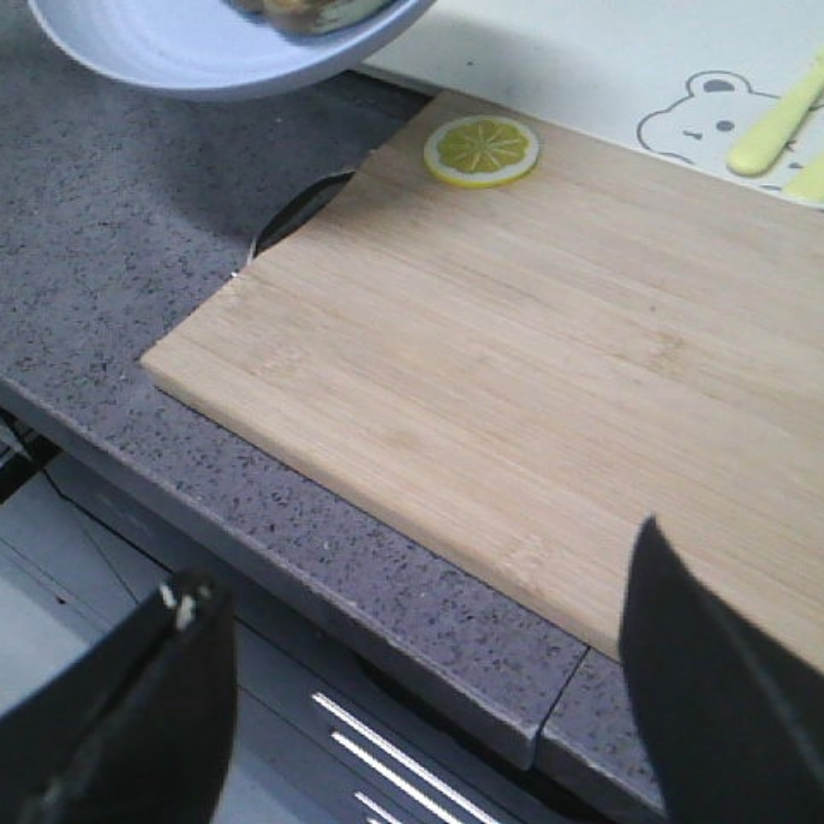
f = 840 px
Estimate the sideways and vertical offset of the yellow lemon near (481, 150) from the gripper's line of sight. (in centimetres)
right 3.4 cm, up 3.5 cm
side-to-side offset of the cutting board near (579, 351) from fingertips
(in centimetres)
right 6.8 cm
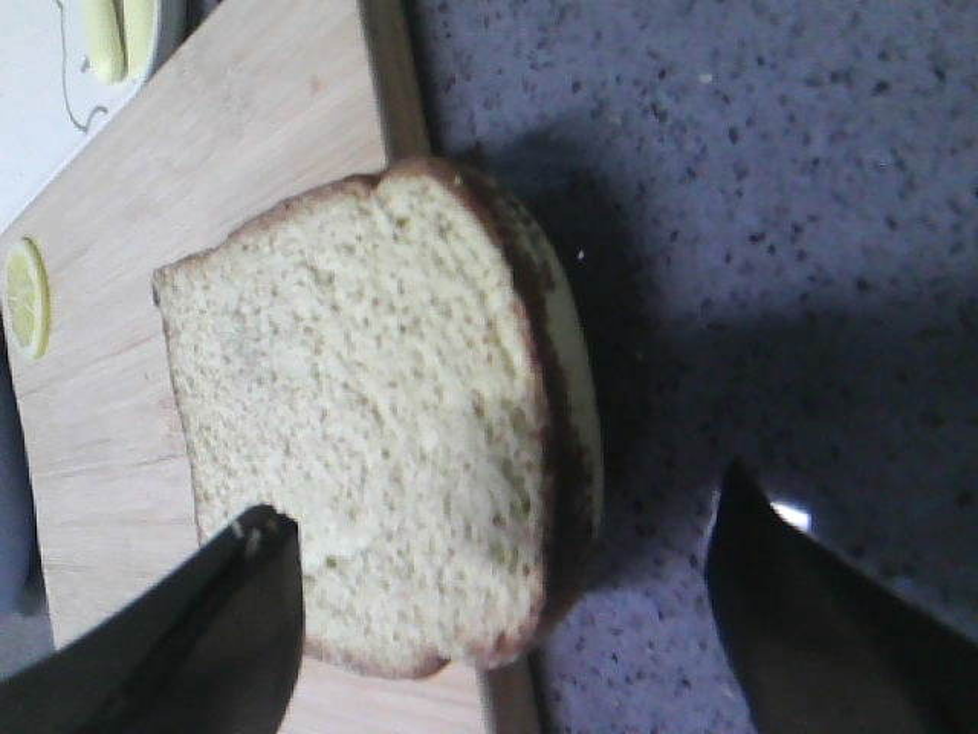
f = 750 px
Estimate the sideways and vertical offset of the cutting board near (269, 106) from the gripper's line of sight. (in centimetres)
left 6.6 cm, up 6.0 cm
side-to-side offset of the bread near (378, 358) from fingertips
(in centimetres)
left 2.7 cm
